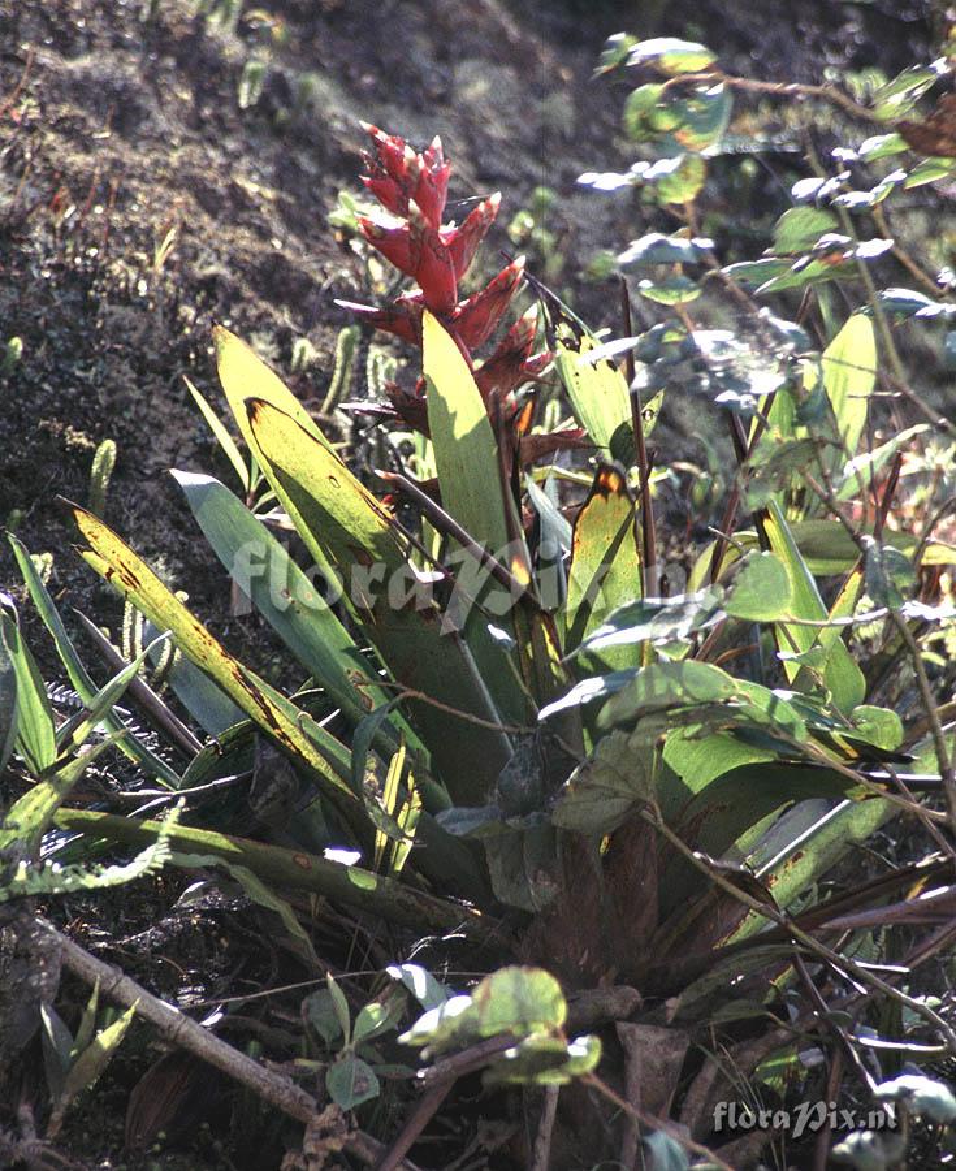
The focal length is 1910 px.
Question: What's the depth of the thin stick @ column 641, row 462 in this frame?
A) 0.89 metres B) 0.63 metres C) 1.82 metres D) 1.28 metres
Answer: D)

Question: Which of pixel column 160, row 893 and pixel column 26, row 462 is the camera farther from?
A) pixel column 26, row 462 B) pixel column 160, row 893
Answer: A)

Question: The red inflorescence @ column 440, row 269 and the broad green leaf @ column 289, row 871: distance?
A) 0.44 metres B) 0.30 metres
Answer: A)

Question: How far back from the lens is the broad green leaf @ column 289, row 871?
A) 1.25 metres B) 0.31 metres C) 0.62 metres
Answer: A)

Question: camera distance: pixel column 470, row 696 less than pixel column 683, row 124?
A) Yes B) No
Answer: B)

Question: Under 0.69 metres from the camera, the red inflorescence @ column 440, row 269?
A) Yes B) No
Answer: B)

